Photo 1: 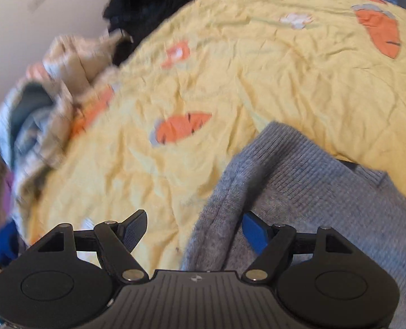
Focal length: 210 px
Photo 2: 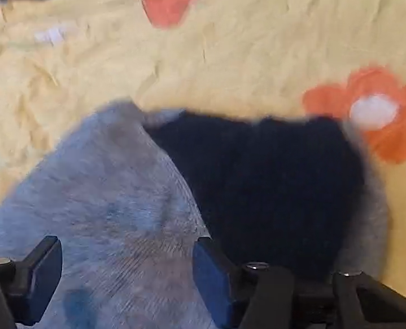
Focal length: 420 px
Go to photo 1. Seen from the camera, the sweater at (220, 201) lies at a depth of 16.1 centimetres.
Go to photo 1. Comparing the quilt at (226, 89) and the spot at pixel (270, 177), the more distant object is the quilt at (226, 89).
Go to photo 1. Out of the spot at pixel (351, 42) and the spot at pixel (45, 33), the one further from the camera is the spot at pixel (45, 33).
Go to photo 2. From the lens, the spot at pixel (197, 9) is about 47.0 centimetres away.
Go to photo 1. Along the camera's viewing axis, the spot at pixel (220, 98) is 29.3 centimetres out.
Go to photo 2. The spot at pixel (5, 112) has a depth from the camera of 41.6 centimetres.
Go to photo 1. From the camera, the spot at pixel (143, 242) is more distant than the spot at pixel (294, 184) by 7.0 centimetres.
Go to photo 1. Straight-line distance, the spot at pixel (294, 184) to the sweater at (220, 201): 7.7 centimetres.
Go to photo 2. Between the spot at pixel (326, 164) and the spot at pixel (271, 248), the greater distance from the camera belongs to the spot at pixel (326, 164).
